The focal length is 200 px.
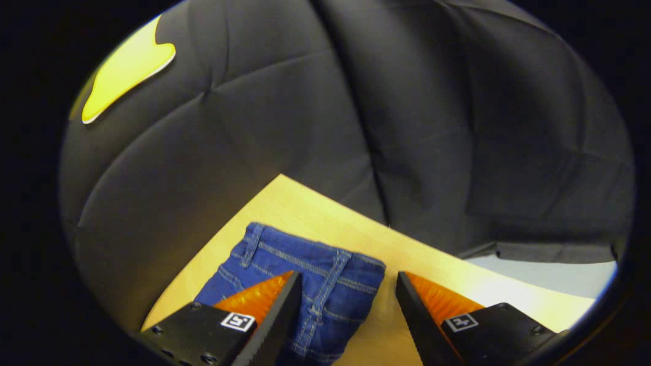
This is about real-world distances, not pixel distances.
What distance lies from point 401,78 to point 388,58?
0.057 meters

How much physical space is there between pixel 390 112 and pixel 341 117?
0.109 meters

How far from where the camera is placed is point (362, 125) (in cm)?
45.7

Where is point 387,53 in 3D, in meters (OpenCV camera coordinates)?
(0.113, -0.294, 0.289)

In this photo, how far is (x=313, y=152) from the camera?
39.2 centimetres

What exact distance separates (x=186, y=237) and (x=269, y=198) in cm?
16.8

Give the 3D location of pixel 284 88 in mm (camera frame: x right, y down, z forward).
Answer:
(-73, -179, 287)

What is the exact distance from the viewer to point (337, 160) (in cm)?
44.8

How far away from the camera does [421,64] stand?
0.276 meters

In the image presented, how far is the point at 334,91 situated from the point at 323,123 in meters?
0.083

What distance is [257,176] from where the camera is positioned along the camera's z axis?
32.1cm

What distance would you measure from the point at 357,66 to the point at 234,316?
0.456 metres

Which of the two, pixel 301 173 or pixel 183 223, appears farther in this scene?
pixel 301 173

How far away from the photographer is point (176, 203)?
22.4 cm

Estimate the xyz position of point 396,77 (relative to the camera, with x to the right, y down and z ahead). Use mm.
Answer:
(136, -244, 321)

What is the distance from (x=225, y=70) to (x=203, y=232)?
0.943 ft

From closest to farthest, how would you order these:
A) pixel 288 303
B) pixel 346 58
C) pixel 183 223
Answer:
1. pixel 288 303
2. pixel 183 223
3. pixel 346 58

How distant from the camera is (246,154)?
0.954 ft

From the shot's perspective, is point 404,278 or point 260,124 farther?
point 260,124

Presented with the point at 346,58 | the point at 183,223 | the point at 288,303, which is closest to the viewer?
the point at 288,303

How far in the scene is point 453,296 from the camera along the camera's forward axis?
0.077 meters

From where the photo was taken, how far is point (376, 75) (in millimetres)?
335

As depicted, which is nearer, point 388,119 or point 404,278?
point 404,278
